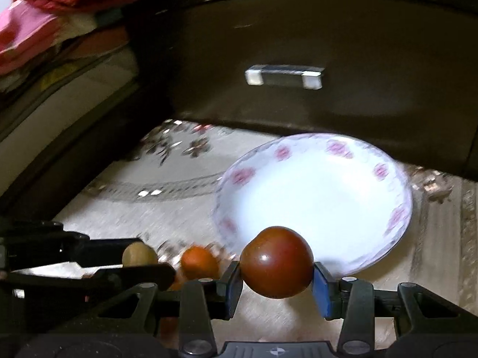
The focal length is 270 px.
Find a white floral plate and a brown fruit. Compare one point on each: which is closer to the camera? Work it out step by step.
White floral plate: at (336, 190), depth ≈ 26.8 cm
Brown fruit: at (278, 259), depth ≈ 12.2 cm
Compare the depths: 12.2 < 26.8
Answer: brown fruit
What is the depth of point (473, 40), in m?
0.165
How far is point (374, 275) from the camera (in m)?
0.204
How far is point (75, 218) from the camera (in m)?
0.287
